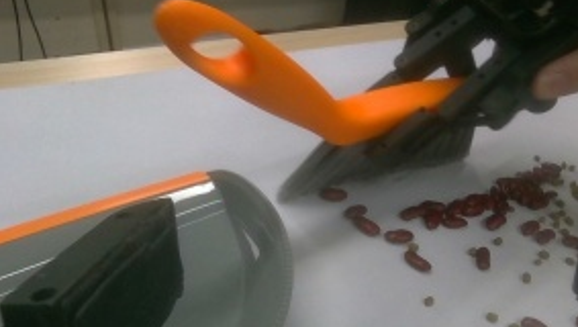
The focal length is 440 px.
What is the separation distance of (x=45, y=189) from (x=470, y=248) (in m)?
0.239

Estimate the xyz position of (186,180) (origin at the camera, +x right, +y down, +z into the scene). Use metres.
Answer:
(-0.057, 0.010, 0.260)

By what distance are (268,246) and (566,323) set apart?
15.1 centimetres

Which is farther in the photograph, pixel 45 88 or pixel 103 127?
pixel 45 88

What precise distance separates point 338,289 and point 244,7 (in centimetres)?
150.9

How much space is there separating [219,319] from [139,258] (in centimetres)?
12.4

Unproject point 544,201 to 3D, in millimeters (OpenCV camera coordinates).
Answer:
(170, 25, 278)

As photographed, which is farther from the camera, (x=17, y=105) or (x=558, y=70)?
(x=17, y=105)

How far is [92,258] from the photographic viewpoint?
0.073m

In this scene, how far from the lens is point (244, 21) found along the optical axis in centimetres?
161.2

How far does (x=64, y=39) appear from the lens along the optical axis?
134.2 cm

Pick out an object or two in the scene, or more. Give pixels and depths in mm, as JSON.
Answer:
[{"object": "brush", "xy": [309, 97], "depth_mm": 185}]

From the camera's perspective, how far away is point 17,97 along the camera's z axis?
0.336 metres

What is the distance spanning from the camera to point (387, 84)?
0.251 meters

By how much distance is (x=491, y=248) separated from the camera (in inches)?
9.48

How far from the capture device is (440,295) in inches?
8.33

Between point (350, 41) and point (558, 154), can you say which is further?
point (350, 41)

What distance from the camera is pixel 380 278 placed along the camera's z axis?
0.218 meters
